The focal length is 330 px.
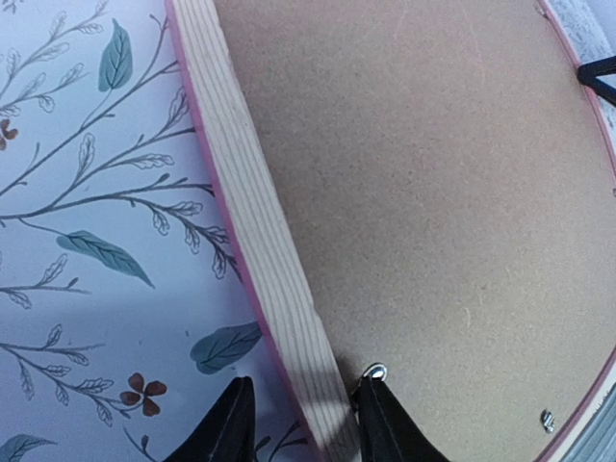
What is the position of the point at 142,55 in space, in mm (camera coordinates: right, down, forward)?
(-60, -63, 100)

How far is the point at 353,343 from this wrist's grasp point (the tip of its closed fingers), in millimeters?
23

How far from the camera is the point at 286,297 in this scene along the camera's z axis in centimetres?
9.1

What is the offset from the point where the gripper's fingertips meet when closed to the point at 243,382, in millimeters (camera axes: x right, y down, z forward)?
(-18, -6, -6)

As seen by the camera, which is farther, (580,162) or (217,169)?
(580,162)

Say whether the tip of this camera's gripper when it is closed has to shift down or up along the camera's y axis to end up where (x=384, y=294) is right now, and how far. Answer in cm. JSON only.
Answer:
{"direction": "up", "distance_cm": 2.9}

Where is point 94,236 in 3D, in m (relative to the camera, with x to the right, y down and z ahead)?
(-0.066, 0.003, 0.088)

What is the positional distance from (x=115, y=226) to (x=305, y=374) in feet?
0.242

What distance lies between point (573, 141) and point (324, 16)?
188mm

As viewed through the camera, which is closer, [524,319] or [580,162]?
[524,319]

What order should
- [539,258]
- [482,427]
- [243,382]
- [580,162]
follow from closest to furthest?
[243,382]
[482,427]
[539,258]
[580,162]

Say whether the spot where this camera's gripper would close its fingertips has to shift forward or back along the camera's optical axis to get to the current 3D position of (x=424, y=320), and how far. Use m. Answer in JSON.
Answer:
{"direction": "forward", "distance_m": 0.018}

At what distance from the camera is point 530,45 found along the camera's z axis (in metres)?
0.175

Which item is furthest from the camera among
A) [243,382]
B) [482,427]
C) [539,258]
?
[539,258]

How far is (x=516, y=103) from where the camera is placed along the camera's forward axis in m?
0.151

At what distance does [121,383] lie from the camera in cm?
8.4

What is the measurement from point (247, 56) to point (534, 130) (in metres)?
0.161

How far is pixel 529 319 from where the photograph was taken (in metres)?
0.131

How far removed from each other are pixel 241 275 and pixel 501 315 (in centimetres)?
11.4

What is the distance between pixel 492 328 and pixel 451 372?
28mm

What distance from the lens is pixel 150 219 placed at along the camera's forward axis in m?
0.095

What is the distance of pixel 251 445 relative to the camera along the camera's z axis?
0.286 feet

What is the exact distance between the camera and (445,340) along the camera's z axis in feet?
0.374

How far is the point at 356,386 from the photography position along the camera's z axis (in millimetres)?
102

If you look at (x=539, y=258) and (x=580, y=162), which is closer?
(x=539, y=258)

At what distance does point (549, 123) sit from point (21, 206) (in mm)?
267

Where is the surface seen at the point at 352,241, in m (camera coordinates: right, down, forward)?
(0.016, 0.005, 0.108)
